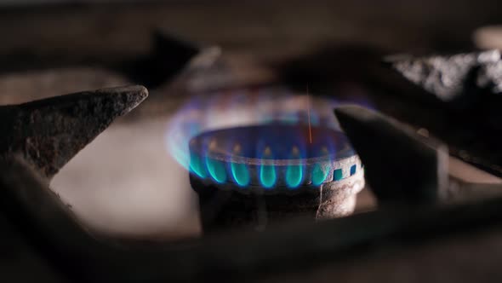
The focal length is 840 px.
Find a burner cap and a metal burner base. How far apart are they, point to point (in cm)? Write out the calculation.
Burner cap: at (273, 158), depth: about 26.0 cm
Metal burner base: at (273, 204), depth: about 24.3 cm
Gap across the image: about 1.3 cm
Depth gap = 26.0 - 24.3 = 1.7 cm
Total distance = sqrt(gap across the image^2 + depth gap^2) = sqrt(1.3^2 + 1.7^2) = 2.1 cm
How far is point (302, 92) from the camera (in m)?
0.37
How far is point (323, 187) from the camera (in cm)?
24.3
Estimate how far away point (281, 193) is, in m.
0.24
